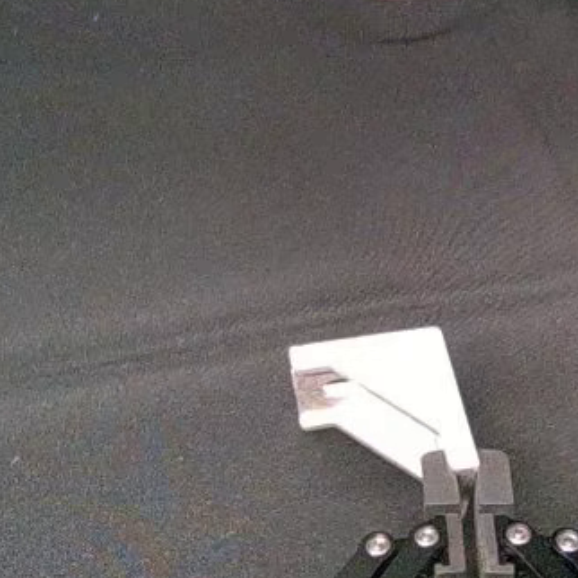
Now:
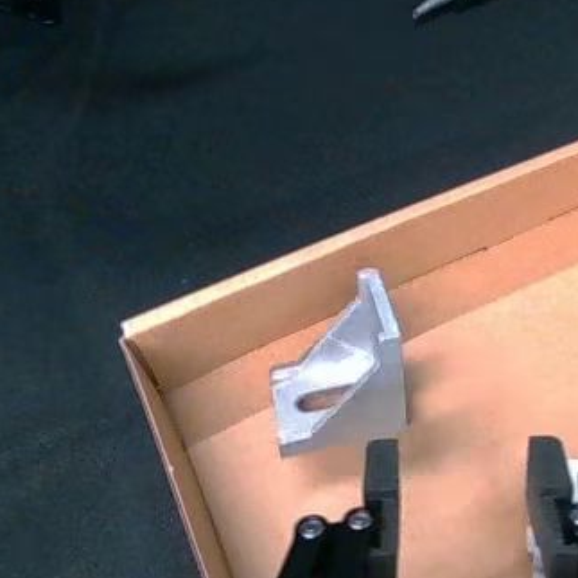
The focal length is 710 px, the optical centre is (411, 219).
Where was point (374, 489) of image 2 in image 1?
on the gripper
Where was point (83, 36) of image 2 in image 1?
out of view
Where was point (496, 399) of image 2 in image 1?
out of view
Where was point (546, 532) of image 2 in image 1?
on the gripper
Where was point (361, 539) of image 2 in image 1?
on the gripper
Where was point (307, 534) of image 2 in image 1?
on the gripper
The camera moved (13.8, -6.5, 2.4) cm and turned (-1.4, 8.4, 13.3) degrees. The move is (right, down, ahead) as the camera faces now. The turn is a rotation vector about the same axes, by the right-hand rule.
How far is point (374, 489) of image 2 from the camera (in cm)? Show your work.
In image 1: it moves with the camera, so can't triangulate
Estimated depth ≈ 14.3 cm
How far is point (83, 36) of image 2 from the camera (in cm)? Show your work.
In image 1: out of view, so can't triangulate
Estimated depth ≈ 33.0 cm
